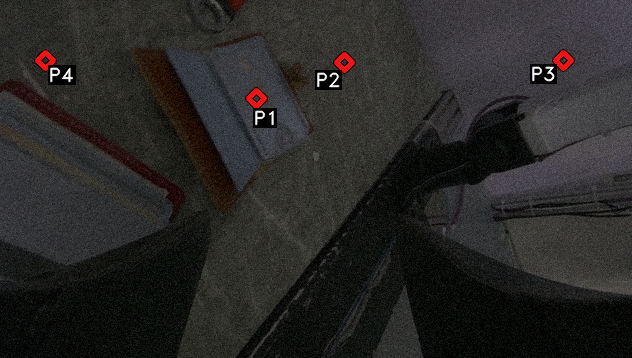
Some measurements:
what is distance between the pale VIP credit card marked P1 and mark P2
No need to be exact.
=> around 18 cm
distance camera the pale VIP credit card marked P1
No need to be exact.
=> around 26 cm
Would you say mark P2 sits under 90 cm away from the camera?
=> yep
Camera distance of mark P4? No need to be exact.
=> around 17 cm
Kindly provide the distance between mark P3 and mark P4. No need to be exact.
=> around 72 cm
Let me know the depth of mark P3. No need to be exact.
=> around 56 cm
